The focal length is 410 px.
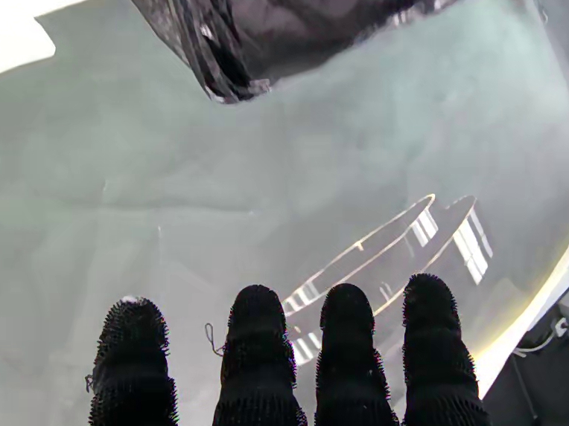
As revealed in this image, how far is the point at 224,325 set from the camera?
61.7 centimetres

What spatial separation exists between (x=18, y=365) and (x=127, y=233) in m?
0.18

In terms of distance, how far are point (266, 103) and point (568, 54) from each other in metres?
1.02

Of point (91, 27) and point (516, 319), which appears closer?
point (91, 27)

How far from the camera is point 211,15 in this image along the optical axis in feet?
0.46

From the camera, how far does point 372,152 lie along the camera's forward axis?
2.271ft

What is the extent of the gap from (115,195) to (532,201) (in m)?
0.89

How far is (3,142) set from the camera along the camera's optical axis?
0.49 m

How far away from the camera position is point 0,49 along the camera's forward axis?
1.589 feet

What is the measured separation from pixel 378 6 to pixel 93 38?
20.52 inches

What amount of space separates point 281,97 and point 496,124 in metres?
0.52

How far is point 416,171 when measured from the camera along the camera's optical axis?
73.0 cm

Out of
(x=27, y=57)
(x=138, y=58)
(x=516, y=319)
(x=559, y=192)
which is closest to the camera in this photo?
(x=27, y=57)

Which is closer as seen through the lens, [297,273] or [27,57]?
[27,57]

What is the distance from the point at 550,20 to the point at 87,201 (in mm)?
1225

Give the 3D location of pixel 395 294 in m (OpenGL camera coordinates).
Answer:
(0.200, -0.148, -0.713)

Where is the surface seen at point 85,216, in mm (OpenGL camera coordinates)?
(-235, -4, -529)

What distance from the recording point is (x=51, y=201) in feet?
1.69

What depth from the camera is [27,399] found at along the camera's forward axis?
0.52 m

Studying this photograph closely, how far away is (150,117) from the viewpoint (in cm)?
55.7

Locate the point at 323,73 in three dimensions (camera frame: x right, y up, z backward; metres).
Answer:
(0.065, 0.226, -0.657)

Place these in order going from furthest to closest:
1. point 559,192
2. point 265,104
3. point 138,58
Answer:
1. point 559,192
2. point 265,104
3. point 138,58

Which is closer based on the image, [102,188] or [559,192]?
[102,188]
